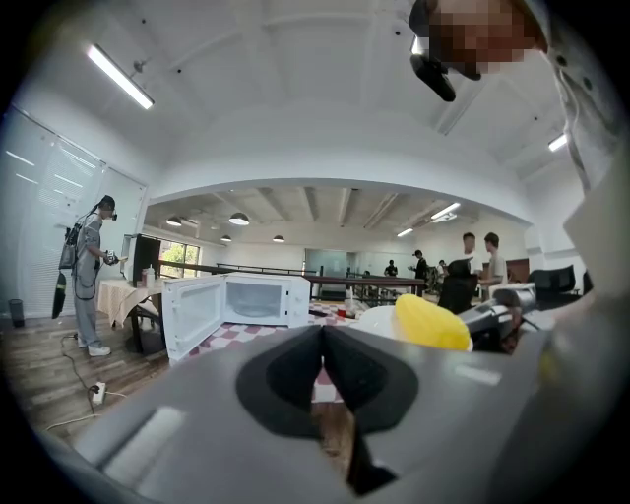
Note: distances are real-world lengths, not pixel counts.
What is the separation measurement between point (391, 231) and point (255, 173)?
4.837m

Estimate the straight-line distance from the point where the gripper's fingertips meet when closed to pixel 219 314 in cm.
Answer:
72.3

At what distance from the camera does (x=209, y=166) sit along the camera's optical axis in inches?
70.38

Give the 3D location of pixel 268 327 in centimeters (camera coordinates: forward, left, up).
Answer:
(69.9, 25.3, -38.6)

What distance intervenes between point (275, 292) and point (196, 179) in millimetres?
2369

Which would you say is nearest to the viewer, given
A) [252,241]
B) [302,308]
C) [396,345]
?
[396,345]

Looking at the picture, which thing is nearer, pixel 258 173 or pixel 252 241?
pixel 258 173

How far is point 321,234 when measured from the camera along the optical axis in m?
5.291

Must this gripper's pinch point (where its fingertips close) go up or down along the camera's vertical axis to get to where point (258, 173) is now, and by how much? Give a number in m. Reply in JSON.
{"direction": "up", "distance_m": 1.077}

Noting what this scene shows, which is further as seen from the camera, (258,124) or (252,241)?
(252,241)

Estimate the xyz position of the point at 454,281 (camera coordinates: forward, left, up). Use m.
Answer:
(1.106, -1.301, -0.271)

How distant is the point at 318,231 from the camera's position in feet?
17.382

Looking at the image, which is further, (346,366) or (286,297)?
(286,297)

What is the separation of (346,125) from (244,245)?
5.004 m

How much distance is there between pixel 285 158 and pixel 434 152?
7.126ft

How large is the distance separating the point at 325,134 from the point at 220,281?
2.110 m

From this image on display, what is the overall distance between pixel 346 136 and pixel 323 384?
2.414 metres

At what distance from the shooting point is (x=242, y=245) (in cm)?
525.9

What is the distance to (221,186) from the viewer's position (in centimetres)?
183.8

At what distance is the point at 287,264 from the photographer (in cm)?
523.0

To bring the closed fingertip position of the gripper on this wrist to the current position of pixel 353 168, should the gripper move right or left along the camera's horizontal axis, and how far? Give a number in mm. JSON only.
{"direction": "right", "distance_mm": 439}

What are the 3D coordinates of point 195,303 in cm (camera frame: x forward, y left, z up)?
(43.5, 44.2, -18.6)

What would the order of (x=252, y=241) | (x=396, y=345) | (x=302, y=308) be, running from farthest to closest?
(x=252, y=241) → (x=302, y=308) → (x=396, y=345)

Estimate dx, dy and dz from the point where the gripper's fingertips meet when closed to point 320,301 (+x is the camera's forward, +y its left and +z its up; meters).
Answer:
(1.282, -0.022, -0.422)

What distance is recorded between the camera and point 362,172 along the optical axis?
5.399 feet

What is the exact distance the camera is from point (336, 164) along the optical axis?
1665 mm

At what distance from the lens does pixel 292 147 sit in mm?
1710
